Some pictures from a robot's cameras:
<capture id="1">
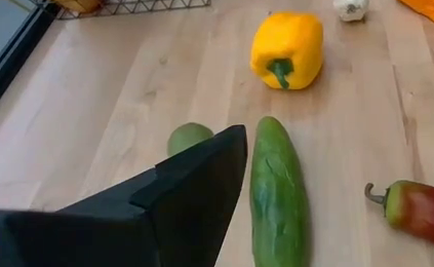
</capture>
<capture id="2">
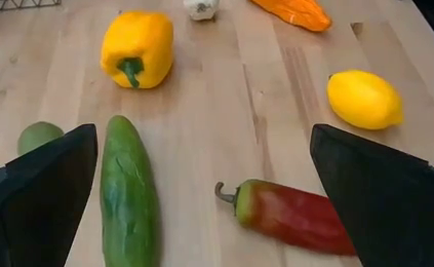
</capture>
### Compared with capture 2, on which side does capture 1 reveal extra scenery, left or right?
left

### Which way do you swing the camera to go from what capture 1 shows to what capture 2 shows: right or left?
right

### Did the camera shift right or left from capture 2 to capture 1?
left

